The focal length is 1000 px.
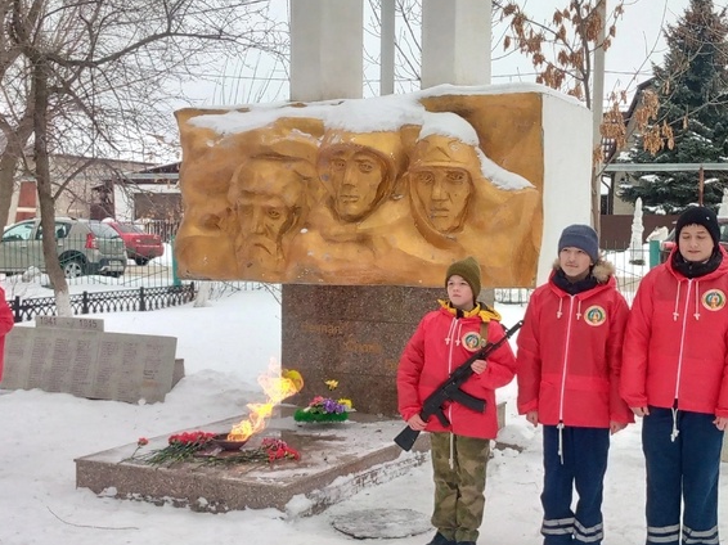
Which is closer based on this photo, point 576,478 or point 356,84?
point 576,478

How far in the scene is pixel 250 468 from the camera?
6.18 m

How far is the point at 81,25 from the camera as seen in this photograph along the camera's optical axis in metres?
11.9

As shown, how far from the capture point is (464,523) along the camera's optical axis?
16.3ft

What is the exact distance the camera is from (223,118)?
8.02m

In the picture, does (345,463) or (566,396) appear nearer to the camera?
(566,396)

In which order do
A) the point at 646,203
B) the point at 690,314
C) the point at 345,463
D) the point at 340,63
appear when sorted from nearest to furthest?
the point at 690,314 < the point at 345,463 < the point at 340,63 < the point at 646,203

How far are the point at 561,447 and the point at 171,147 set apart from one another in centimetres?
998

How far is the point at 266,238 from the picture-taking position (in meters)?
7.62

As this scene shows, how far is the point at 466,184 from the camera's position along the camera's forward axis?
6.97 metres

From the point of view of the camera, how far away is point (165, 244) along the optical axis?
2398 centimetres

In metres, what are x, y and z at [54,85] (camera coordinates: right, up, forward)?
(-3.60, 2.18, 11.80)

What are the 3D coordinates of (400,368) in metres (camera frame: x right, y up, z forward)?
(0.19, -0.50, 5.15)

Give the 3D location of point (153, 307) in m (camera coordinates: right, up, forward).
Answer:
(-3.68, -0.62, 17.57)

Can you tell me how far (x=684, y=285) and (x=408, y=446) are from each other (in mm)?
1552

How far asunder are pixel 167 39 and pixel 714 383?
30.1ft

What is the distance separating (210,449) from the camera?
659 cm

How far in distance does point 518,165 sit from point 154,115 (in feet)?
22.6

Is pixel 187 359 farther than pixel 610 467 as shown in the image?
Yes

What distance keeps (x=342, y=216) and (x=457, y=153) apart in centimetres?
99

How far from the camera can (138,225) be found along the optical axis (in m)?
25.3

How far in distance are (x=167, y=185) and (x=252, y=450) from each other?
49.9 feet

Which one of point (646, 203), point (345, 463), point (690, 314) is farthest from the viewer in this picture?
point (646, 203)
